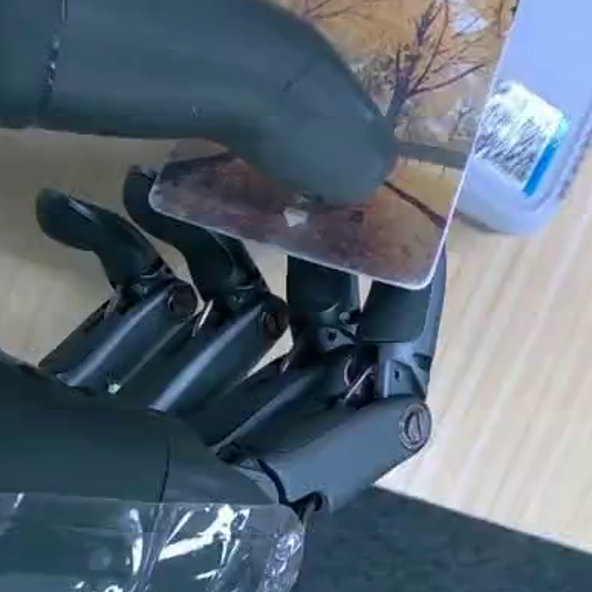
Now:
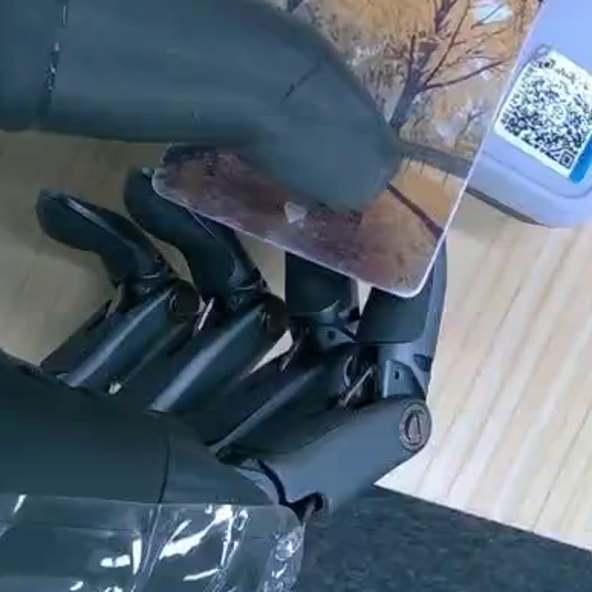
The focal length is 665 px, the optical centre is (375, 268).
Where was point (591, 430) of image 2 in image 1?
[540, 425]
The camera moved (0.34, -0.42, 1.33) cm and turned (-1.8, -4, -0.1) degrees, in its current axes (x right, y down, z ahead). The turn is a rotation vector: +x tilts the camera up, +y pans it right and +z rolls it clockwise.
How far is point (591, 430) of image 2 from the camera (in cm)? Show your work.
In image 1: (540, 425)
Lens distortion: small
Corrected for the turn = (540, 425) rotated by (1.8, 4, 0.1) degrees = (589, 406)
Disparity in y = 406 - 430 = -24 px
Pixels from centre = 406 - 268 = 138 px
Depth = (focal length × move down - pixels from centre × move ahead) / disparity = (665 × (-0.42) - 138 × 1.33) / (-24) = (-279.3 - 183.54) / (-24) = -462.84 / (-24) = 19.3 cm
